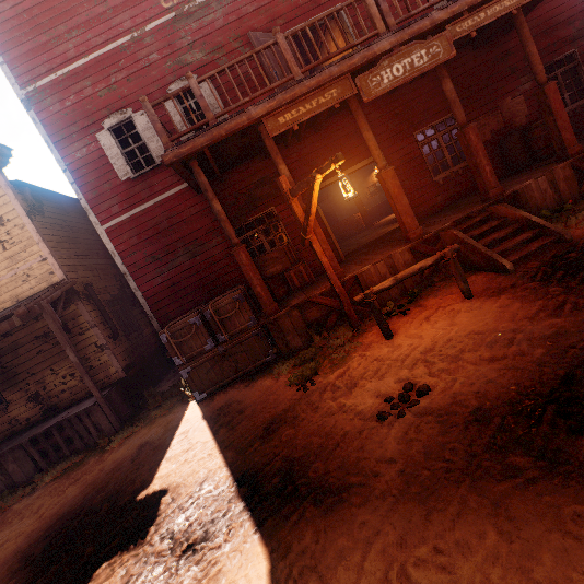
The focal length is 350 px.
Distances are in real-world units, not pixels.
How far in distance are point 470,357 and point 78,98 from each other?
11.3 m

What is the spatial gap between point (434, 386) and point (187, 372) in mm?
5453

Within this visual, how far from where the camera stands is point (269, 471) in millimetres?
3998

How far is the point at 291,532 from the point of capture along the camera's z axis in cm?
299

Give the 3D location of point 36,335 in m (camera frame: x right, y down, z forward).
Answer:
(-7.32, 1.25, 9.92)

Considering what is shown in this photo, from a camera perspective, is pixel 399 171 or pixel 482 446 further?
pixel 399 171

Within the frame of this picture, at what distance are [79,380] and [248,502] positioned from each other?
8683 millimetres

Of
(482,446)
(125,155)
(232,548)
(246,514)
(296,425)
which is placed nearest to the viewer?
(482,446)

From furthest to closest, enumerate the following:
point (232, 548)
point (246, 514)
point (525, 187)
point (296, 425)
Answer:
point (525, 187), point (296, 425), point (246, 514), point (232, 548)

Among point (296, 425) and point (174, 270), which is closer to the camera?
point (296, 425)

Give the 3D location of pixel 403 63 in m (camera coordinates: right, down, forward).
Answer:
(2.17, -4.46, 6.99)

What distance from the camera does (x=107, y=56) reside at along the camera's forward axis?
950 centimetres

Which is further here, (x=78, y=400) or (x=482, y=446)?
(x=78, y=400)

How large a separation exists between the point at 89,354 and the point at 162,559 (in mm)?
8118

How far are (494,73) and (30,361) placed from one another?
1585 centimetres

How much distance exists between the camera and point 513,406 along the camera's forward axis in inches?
124

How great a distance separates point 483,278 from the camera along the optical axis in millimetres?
6485

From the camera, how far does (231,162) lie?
372 inches

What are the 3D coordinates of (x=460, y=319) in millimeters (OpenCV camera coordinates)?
(2542, 426, 5291)

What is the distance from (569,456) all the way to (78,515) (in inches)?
256

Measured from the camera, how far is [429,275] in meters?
7.92

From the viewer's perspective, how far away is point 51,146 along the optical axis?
9567 mm

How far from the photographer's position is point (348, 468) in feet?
11.2
